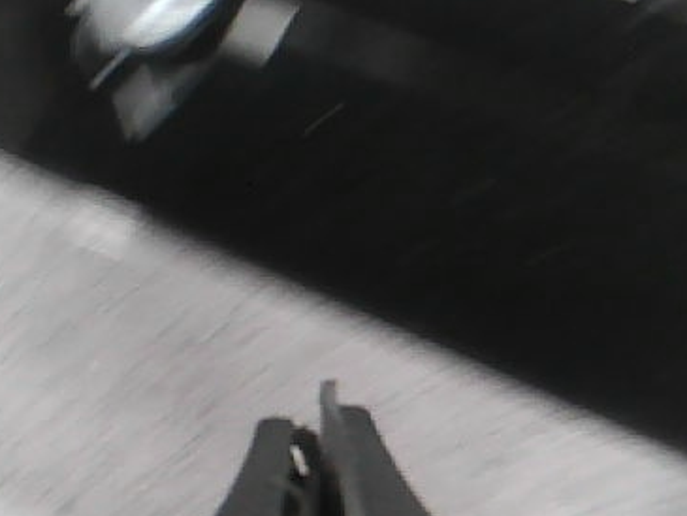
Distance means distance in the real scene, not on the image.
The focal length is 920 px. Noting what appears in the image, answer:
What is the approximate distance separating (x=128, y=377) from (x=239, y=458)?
40mm

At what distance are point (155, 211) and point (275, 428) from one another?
7.32 inches

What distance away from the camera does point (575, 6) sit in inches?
12.80

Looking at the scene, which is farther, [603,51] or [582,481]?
[603,51]

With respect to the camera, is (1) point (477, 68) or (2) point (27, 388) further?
(1) point (477, 68)

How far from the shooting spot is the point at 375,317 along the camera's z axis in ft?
0.89

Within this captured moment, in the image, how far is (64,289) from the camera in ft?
0.90

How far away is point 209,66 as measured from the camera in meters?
0.31

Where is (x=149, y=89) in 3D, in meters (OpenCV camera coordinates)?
(-0.065, -0.056, 0.305)

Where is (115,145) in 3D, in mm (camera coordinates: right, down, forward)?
(-73, -36, 295)

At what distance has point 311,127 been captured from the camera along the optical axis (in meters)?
0.30

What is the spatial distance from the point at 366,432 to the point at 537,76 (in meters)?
0.23

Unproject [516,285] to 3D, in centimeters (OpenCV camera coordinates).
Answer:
(5.0, 0.8, 27.3)

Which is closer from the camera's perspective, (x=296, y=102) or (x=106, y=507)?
(x=106, y=507)

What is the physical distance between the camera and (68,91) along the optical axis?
12.00 inches

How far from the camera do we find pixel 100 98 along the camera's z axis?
0.996 ft

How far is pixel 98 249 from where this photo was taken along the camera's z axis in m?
0.28

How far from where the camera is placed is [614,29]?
32.0 cm

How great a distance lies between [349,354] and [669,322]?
9.0cm

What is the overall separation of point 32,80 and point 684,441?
9.01 inches

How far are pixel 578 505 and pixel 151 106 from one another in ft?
0.58
